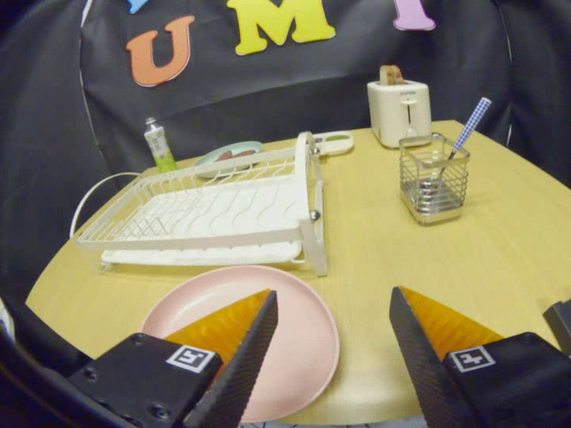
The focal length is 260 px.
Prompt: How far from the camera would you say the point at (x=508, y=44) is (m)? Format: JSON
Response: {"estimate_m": 0.478}

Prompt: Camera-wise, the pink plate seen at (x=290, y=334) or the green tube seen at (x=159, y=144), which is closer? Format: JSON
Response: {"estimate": "pink plate"}

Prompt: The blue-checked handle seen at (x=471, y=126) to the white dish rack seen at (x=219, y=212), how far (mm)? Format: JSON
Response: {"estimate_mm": 437}

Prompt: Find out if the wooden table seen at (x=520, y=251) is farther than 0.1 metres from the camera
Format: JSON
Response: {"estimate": true}

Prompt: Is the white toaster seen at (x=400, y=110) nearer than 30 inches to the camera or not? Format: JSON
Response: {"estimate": true}

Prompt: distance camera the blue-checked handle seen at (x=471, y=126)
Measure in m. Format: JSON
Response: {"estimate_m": 0.225}

